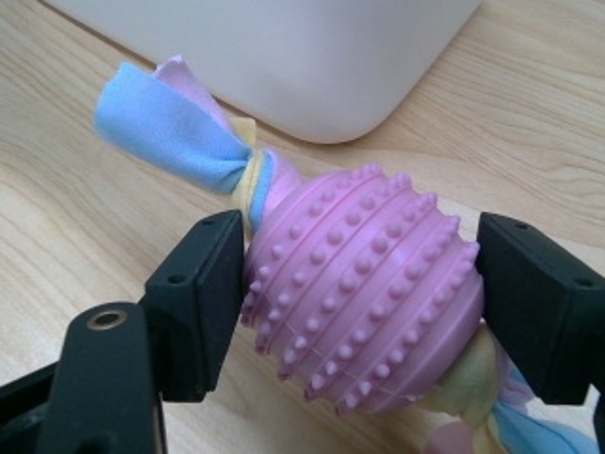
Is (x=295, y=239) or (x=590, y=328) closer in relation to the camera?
(x=590, y=328)

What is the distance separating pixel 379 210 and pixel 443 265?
0.058 ft

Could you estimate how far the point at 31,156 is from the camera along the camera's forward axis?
0.19m

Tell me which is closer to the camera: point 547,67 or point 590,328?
point 590,328

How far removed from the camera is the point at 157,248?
164mm

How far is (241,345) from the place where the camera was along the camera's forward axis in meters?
0.14

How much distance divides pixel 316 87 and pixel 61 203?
0.12 metres

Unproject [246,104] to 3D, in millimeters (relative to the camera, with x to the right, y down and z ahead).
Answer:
(-23, -51, 172)

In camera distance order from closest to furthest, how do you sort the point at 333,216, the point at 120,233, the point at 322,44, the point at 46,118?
the point at 333,216
the point at 322,44
the point at 120,233
the point at 46,118

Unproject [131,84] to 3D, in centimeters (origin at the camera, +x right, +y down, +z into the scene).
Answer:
(-3.9, -3.2, 9.5)

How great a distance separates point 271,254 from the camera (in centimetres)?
9.1

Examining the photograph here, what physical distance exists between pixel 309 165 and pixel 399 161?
4.0 centimetres

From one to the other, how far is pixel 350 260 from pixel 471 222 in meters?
0.10

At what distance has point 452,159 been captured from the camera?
0.590 feet

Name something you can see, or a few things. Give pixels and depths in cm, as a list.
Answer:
- pink studded chew toy [363,284]: 8.1 cm

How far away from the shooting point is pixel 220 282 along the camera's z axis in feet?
0.27

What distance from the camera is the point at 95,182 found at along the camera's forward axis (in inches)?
7.07

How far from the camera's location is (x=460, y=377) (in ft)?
0.28
